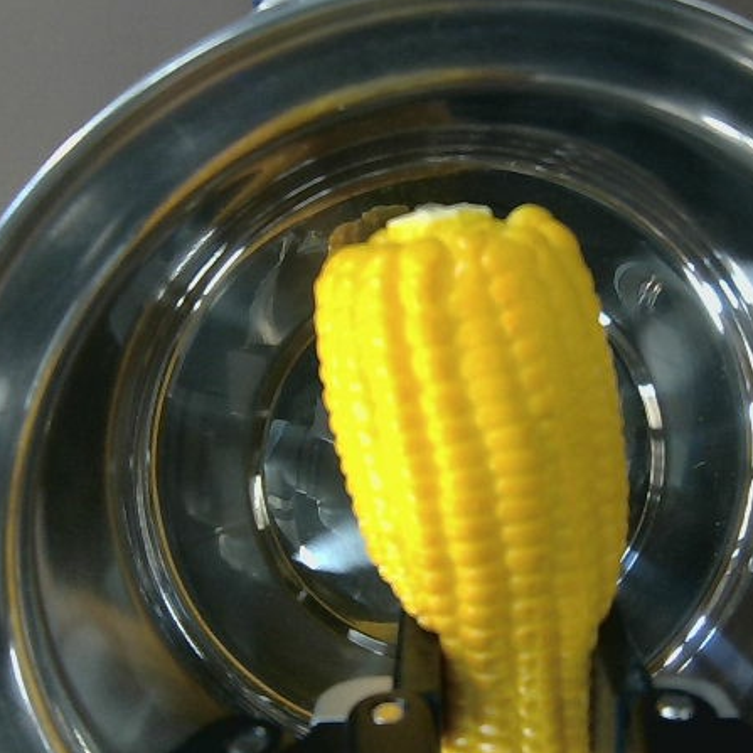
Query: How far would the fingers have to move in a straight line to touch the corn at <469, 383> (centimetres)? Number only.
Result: 6.9
